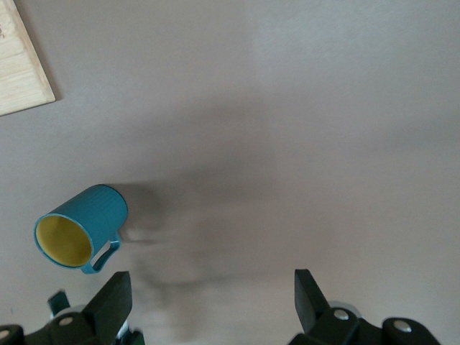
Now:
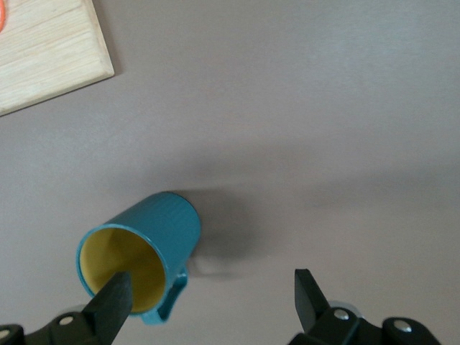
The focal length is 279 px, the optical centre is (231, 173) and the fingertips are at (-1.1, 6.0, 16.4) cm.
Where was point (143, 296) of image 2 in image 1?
[80, 257]
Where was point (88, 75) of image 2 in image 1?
[34, 102]
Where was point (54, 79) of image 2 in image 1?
[8, 103]
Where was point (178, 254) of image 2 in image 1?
[103, 233]
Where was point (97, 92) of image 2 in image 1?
[43, 112]
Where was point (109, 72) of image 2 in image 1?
[51, 100]
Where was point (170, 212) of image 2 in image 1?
[101, 202]
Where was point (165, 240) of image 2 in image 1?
[94, 224]
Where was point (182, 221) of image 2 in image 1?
[110, 207]
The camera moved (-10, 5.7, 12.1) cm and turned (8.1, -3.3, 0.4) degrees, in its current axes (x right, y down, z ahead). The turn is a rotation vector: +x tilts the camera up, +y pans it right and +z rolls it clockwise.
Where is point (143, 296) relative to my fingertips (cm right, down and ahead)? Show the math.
Same point in image 1: (80, 257)
Lens distortion: small
Corrected for the turn = (80, 257) rotated by (-8.1, 3.3, -0.4) degrees = (93, 300)
Parallax in x = 93 - 143 = -50 px
Pixels from centre = 93 - 231 = -138 px
Depth = (focal length * move right - pixels from centre * move ahead) / parallax = (279 * (-10) - (-138) * 12.1) / (-50) = (-2790 - (-1669.8)) / (-50) = -1120.2 / (-50) = 22.4 cm
Right of the camera: about -7.2 cm
Down from the camera: about 10.0 cm
Offset = (right, down, depth) - fingertips = (-7.2, 10.0, 22.4) - (-1.1, 6.0, 16.4) = (-6.1, 4.0, 6.0) cm
Would the fingertips close on that exact spot? no
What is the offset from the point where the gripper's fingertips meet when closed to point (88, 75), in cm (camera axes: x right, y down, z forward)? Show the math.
Same point in image 1: (34, 102)
Lens distortion: small
Corrected for the turn = (34, 102) rotated by (-8.1, 3.3, -0.4) degrees = (61, 146)
Parallax in y = 146 - 75 = 71 px
Pixels from centre = 146 - 173 = -27 px
Depth = (focal length * move down - pixels from centre * move ahead) / parallax = (279 * 5.7 - (-27) * 12.1) / 71 = (1590.3 - (-326.7)) / 71 = 1917 / 71 = 27.0 cm
Right of the camera: about -14.1 cm
Down from the camera: about -9.6 cm
Offset = (right, down, depth) - fingertips = (-14.1, -9.6, 27.0) - (-1.1, 6.0, 16.4) = (-13.0, -15.6, 10.6) cm
Would the fingertips close on that exact spot? no
